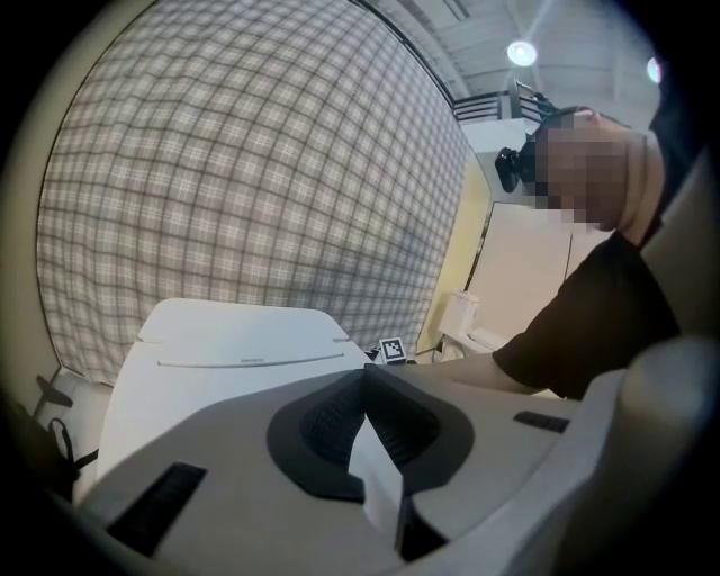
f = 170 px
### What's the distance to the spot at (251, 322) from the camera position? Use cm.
30.2cm.

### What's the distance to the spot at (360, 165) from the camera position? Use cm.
50.3cm.

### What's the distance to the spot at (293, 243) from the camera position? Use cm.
45.7cm.

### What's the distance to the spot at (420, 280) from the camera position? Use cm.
96.8cm.

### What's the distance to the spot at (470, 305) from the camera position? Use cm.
106.6cm.

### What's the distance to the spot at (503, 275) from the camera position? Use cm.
145.3cm.

